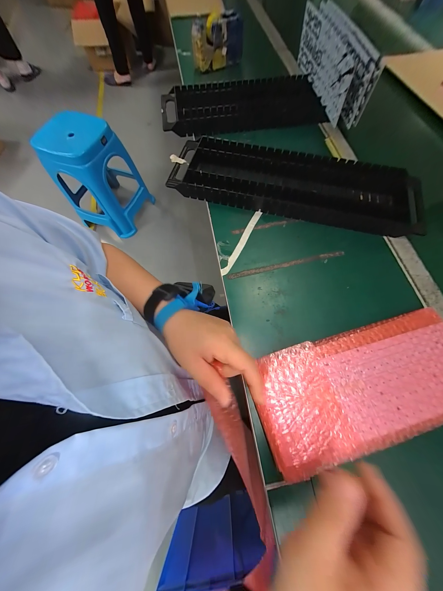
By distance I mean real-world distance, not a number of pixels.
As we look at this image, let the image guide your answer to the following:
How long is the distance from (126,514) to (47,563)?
0.04 metres

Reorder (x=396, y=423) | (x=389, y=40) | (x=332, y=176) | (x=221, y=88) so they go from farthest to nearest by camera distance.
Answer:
(x=389, y=40), (x=221, y=88), (x=332, y=176), (x=396, y=423)

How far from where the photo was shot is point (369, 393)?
0.757ft

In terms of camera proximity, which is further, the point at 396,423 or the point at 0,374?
the point at 396,423

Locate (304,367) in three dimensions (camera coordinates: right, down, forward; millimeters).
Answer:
(105, 91, 237)

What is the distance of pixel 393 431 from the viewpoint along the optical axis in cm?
21.5

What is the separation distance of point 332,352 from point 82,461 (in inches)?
10.76

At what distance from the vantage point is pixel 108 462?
0.429 feet

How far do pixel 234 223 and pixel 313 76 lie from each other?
424mm

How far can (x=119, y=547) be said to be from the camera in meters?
0.12

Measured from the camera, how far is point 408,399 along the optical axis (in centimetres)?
22.7

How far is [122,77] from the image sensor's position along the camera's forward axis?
1.78m

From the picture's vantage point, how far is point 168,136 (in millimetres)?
1662

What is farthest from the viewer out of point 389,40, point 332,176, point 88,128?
point 88,128

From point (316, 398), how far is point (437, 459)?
0.16 metres

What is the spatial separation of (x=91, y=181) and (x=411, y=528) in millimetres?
1357

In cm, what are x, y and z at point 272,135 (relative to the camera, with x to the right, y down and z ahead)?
(12.1, -38.2, 44.8)

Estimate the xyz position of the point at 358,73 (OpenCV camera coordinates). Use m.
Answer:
(0.253, -0.408, 0.345)

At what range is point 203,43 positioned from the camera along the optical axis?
19.37 inches

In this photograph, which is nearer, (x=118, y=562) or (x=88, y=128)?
(x=118, y=562)

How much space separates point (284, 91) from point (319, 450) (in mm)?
707

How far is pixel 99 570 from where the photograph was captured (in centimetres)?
10.8

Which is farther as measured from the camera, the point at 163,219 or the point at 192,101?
the point at 163,219
